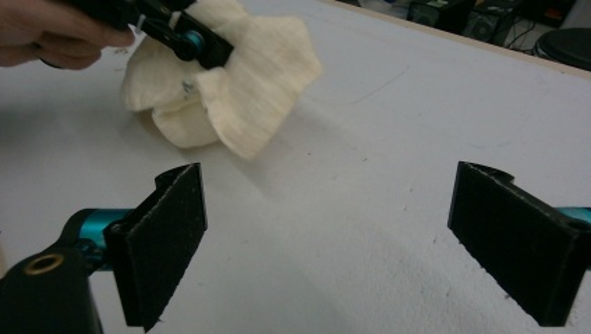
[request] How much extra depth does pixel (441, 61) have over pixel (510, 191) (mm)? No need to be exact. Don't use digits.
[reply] Two hundred eighty-seven millimetres
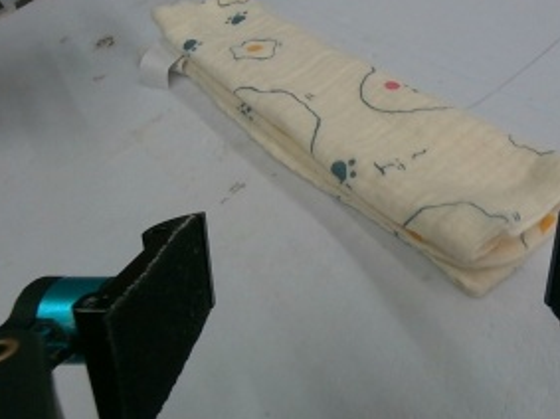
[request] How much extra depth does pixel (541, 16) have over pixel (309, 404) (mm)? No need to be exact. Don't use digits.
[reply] Ninety-four millimetres
